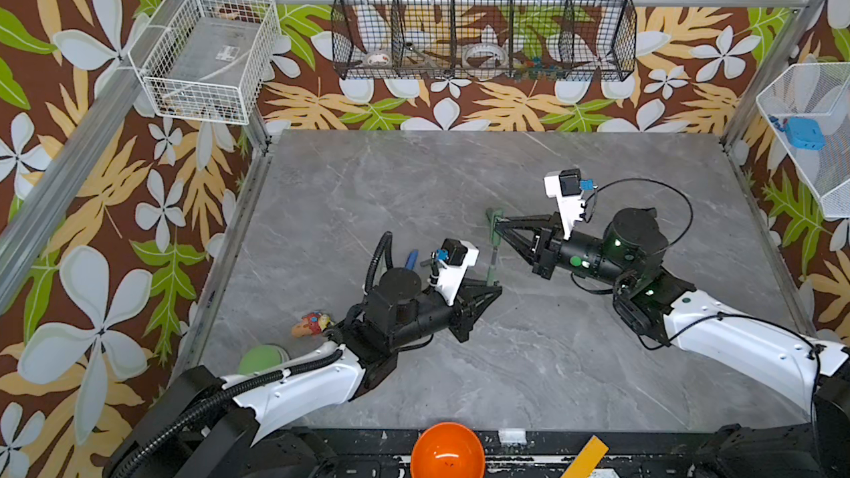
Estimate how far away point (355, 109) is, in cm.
120.7
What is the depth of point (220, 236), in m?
1.096
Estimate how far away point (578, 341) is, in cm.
90.7
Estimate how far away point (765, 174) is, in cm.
112.0
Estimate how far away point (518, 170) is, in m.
1.173
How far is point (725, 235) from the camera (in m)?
1.056
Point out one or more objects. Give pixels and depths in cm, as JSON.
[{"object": "dark green pen", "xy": [487, 282], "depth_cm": 77.4}, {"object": "yellow block", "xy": [581, 470], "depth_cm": 76.8}, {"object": "blue object in basket", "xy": [802, 132], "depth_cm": 87.2}, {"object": "orange bowl", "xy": [447, 460], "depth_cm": 77.0}, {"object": "black base rail", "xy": [378, 472], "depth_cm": 76.6}, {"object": "black wire basket", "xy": [420, 26], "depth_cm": 101.4}]
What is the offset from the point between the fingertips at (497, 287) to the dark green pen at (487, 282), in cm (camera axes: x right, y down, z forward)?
-1.7, -1.3, -2.3
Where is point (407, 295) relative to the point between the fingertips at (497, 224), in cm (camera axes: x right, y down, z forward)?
-12.1, 8.5, -9.3
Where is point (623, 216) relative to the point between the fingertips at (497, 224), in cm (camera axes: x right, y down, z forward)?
15.4, -1.9, -10.9
